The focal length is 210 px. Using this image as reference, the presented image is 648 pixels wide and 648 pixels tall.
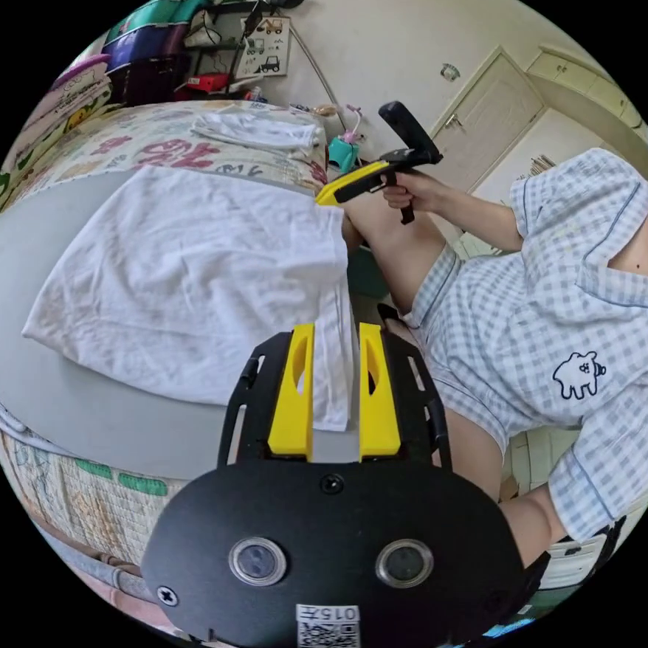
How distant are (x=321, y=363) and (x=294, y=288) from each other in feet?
0.313

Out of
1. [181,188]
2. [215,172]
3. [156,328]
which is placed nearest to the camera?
[156,328]

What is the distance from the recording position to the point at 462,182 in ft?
6.241

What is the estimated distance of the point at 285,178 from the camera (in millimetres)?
373

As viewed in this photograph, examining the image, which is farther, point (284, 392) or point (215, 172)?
point (215, 172)

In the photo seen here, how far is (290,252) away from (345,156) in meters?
1.902

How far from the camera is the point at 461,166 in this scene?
170.2cm

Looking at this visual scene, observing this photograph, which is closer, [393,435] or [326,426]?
[393,435]

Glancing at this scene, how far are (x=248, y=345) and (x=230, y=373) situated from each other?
0.033 metres

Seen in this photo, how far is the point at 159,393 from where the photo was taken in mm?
140

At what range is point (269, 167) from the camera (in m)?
0.375

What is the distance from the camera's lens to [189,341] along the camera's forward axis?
17.0 centimetres

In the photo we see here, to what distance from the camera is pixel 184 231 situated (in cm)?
21.8

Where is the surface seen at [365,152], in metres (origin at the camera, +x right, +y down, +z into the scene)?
(0.423, -1.848, 1.743)

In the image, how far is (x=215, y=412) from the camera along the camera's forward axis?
15.3cm

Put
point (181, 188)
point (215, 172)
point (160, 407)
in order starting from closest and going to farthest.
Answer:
1. point (160, 407)
2. point (181, 188)
3. point (215, 172)

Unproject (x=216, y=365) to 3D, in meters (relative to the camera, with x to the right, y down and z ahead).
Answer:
(-0.097, 0.038, 0.172)

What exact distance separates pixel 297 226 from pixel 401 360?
0.270 metres

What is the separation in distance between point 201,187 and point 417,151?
0.355m

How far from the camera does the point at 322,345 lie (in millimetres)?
223

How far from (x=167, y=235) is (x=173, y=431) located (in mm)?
225

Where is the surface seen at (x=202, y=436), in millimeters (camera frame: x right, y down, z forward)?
(-101, 92, 140)

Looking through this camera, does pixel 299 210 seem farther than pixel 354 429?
Yes
